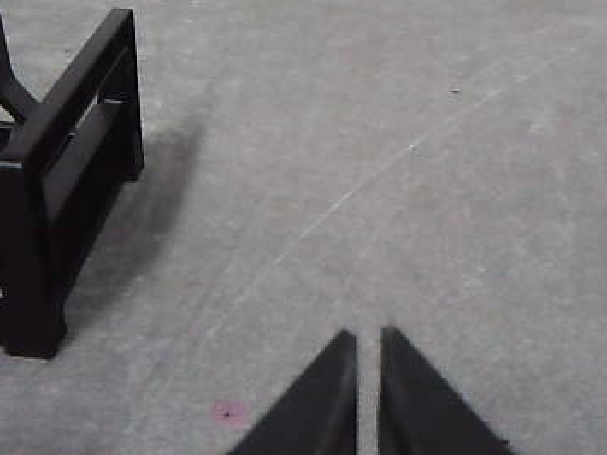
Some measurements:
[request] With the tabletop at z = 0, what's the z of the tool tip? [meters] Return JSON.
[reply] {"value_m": 0.116}
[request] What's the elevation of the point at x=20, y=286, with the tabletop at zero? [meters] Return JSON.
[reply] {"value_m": 0.030}
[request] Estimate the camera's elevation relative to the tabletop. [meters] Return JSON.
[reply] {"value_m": 0.209}
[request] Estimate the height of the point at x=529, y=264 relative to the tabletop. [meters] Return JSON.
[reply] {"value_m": 0.000}
